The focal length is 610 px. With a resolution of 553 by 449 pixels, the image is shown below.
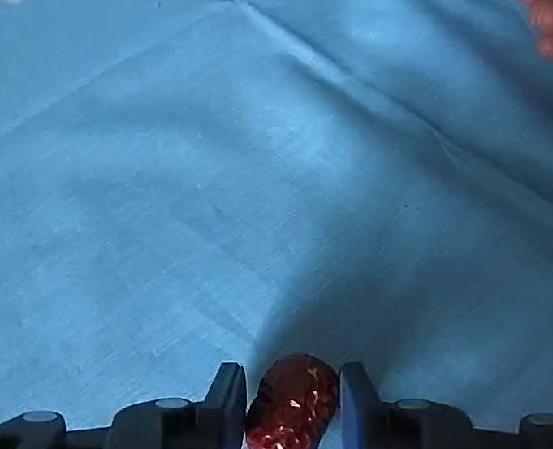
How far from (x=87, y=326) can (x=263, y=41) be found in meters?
0.152

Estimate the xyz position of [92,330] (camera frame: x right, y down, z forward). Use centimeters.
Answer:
(-5.9, 3.4, 18.5)

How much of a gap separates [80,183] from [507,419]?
0.565ft

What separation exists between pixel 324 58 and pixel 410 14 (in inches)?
2.12

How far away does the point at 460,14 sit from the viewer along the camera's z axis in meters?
0.272

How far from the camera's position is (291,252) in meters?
0.197

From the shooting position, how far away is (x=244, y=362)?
17.5cm

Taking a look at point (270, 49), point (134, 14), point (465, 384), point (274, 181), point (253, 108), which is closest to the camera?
point (465, 384)

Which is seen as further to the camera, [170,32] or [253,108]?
[170,32]

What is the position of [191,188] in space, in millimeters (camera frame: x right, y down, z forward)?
(-31, -13, 218)

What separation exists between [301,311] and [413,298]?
0.114 feet

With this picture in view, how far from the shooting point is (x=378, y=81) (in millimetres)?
245

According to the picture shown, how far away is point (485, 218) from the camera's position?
0.198 metres

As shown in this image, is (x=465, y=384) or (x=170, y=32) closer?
(x=465, y=384)

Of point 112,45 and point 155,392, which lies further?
point 112,45

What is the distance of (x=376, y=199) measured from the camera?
20.8 centimetres

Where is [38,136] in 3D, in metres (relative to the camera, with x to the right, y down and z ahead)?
(-0.102, -0.038, 0.244)

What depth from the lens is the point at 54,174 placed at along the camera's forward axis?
229mm

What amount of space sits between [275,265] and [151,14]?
167 millimetres

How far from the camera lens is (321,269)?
0.192 metres

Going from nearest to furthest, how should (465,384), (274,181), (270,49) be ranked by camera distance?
(465,384) → (274,181) → (270,49)

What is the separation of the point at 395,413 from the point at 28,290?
0.466 ft

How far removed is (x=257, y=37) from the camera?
0.271 meters
